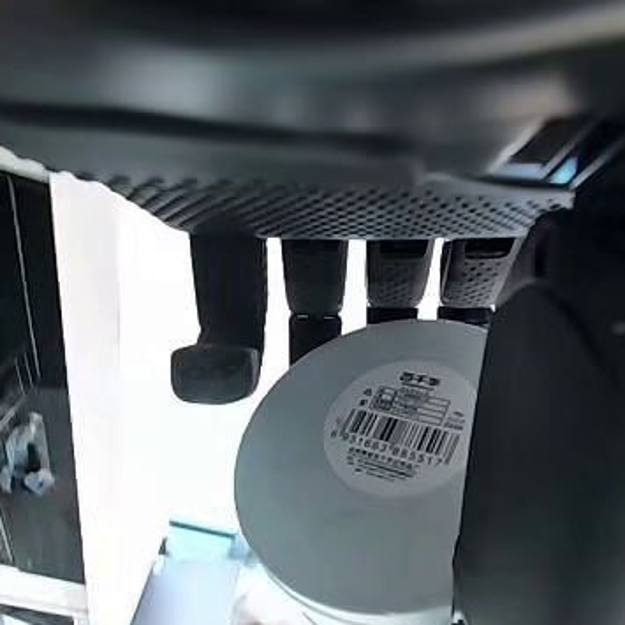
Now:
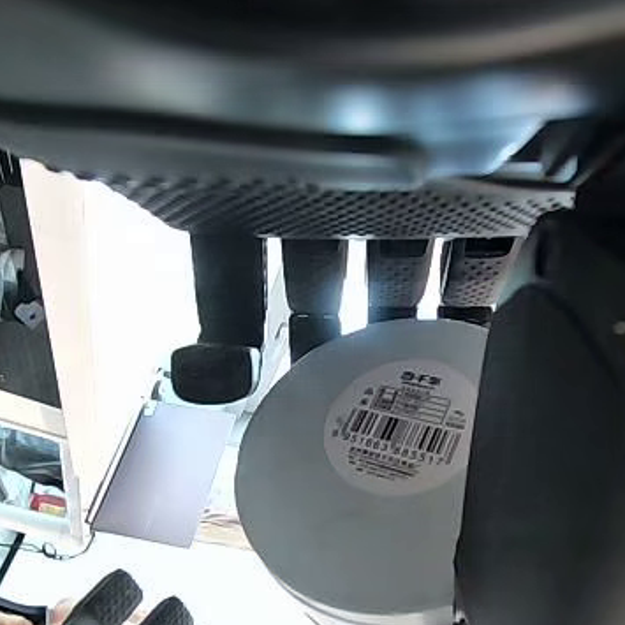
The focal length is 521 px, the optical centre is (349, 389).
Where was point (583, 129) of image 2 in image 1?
on the gripper
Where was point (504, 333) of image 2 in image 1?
on the gripper
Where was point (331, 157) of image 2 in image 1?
on the gripper
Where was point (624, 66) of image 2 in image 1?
on the gripper
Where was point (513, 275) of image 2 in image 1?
on the gripper
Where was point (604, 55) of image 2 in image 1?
on the gripper
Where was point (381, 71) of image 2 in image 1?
on the gripper
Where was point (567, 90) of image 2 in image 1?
on the gripper
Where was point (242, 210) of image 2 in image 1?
on the gripper
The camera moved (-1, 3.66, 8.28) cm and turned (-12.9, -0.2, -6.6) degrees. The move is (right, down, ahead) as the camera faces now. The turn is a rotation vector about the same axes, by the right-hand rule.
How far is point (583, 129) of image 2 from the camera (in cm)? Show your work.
In image 1: it moves with the camera, so can't triangulate
Depth ≈ 4.7 cm
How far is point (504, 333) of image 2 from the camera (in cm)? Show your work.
In image 1: it moves with the camera, so can't triangulate
Depth ≈ 5.6 cm
